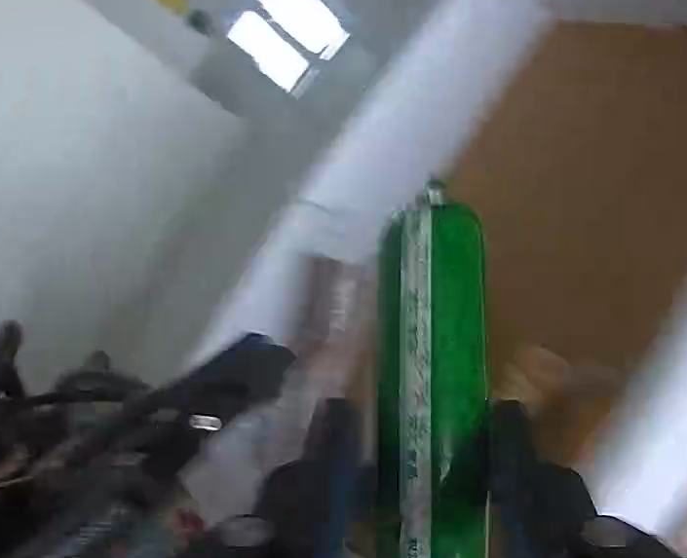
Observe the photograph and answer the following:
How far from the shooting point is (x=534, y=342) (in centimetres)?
32.8

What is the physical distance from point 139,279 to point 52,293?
0.336 meters

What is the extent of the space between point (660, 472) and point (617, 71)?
28.3 centimetres

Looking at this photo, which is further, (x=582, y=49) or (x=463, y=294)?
(x=582, y=49)

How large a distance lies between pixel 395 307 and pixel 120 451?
10.8 centimetres

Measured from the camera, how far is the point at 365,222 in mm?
465

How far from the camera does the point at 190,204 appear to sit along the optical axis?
7.017ft

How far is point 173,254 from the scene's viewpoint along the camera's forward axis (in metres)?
2.166

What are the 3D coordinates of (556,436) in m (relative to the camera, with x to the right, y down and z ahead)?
(0.104, 0.079, 0.278)

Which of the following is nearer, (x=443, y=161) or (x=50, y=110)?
(x=443, y=161)

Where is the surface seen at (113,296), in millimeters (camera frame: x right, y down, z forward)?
(-847, 67, 2101)

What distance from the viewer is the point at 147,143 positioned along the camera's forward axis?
6.458 ft

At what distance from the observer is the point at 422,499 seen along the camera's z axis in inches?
4.34

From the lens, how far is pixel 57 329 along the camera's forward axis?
202.8 centimetres

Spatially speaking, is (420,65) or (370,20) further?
(370,20)

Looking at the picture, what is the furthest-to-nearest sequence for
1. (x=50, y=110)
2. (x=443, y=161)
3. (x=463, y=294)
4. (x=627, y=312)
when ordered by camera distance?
(x=50, y=110) → (x=443, y=161) → (x=627, y=312) → (x=463, y=294)

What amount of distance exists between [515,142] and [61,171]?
1.799m

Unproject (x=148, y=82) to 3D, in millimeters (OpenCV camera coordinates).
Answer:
(-674, -656, 1896)

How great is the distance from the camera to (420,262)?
0.127m

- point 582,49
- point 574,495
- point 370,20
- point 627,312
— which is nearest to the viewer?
point 574,495

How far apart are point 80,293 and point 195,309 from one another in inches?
20.23

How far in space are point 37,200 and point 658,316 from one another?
6.484ft

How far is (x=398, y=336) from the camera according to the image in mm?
125
